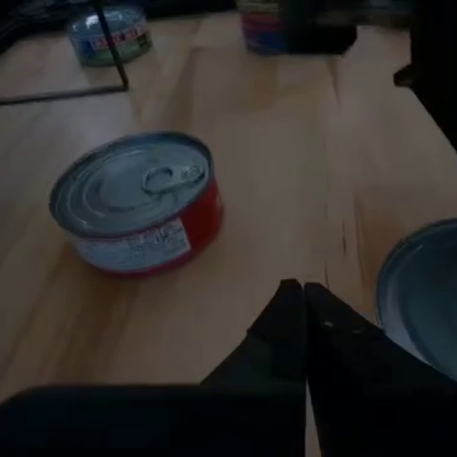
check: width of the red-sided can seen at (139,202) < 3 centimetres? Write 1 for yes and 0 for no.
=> 0
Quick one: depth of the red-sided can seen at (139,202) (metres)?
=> 0.202 metres
